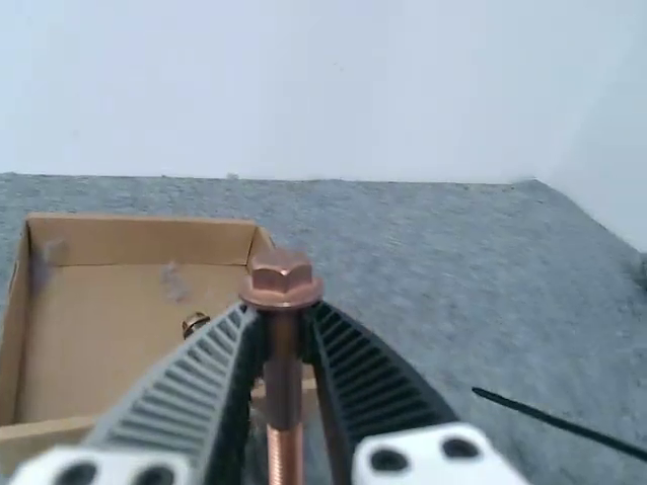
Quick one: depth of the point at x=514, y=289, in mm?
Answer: 397
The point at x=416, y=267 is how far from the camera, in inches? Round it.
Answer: 15
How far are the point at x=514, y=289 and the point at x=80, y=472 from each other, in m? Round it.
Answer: 0.39
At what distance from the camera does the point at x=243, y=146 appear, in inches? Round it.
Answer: 17
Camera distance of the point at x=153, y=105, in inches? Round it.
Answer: 15
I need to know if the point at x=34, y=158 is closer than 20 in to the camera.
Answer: Yes.
